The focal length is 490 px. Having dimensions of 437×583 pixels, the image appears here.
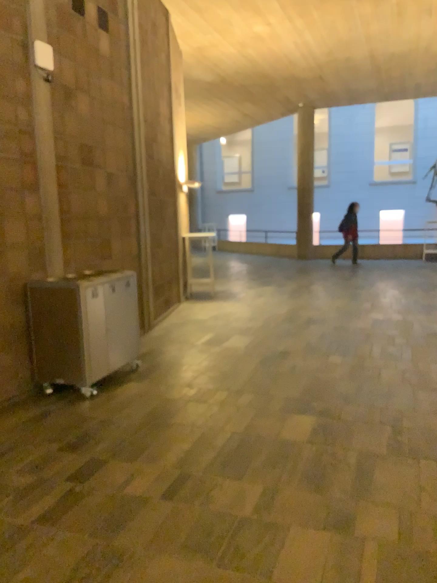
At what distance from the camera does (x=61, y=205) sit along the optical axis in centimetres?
468

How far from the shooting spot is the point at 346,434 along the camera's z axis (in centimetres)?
338

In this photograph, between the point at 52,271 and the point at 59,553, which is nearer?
the point at 59,553

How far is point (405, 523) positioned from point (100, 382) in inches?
116

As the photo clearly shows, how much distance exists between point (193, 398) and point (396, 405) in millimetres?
1621

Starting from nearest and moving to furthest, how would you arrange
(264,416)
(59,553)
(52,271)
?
(59,553), (264,416), (52,271)

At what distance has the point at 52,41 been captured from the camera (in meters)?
4.47

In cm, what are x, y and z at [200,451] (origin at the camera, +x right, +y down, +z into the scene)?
(-11, 108, 320)

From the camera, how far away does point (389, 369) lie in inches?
184

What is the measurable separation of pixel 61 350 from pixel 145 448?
1465 mm

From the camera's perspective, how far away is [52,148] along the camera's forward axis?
4.52 meters

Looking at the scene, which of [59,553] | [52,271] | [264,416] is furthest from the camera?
[52,271]

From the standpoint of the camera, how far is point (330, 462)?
3.02m

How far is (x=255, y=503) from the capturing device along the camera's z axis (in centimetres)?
261

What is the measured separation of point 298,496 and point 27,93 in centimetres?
384

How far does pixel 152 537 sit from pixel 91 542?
0.29 m

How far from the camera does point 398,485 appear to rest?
2.76 m

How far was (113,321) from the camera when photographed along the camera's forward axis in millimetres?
4691

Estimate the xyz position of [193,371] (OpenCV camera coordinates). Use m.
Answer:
(-0.23, 0.84, 4.77)

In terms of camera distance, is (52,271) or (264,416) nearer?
(264,416)

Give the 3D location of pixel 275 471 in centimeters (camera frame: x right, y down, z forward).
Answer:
(34, 111, 292)

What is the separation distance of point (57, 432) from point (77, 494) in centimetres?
88

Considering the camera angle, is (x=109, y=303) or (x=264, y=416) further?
(x=109, y=303)
